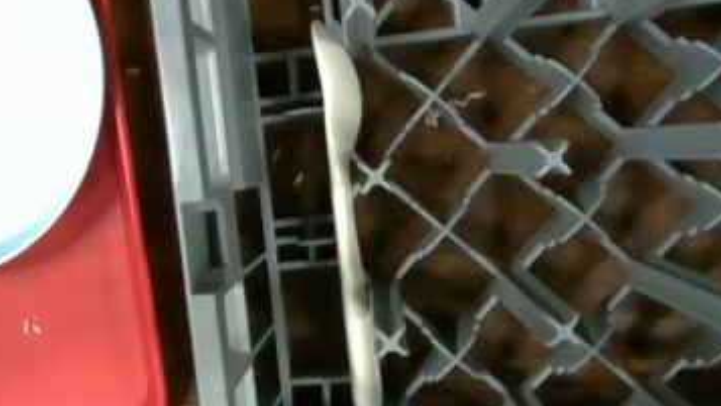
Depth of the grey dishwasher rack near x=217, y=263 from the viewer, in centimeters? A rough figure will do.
21cm.

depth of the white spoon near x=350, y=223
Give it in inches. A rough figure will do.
10in.

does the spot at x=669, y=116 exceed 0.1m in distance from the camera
Yep.

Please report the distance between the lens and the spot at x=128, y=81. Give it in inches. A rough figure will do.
11in.

